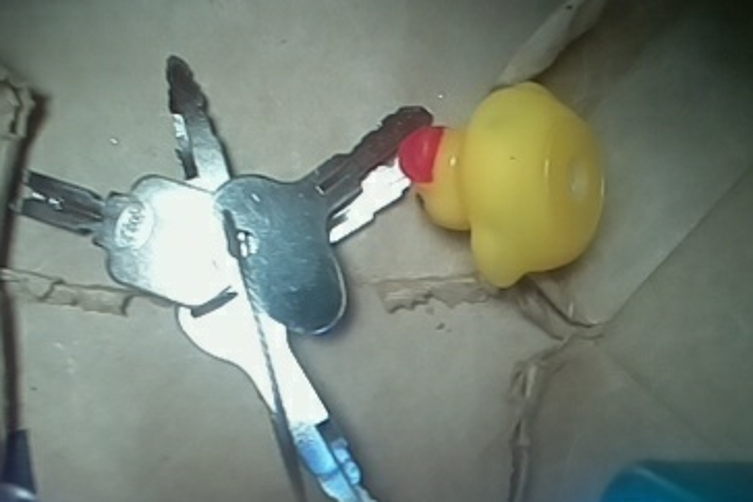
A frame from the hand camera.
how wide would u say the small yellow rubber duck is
approximately 2.9 cm
